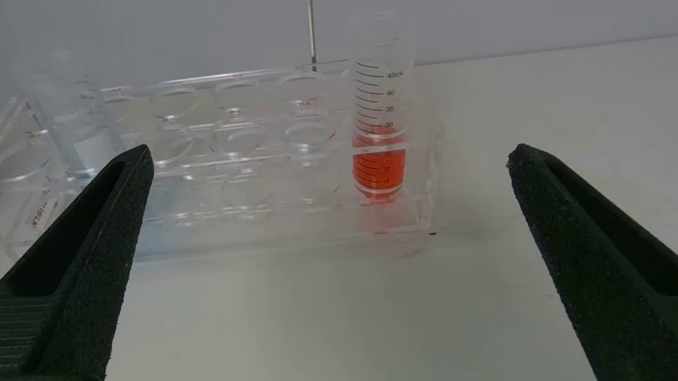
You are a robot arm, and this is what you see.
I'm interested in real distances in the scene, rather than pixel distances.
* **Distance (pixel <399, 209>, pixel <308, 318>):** 92 mm
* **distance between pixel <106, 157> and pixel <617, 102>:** 368 mm
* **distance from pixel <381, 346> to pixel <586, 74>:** 305 mm
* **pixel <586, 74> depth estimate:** 398 mm
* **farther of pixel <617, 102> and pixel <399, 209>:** Pixel <617, 102>
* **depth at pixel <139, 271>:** 265 mm
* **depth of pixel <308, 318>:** 244 mm
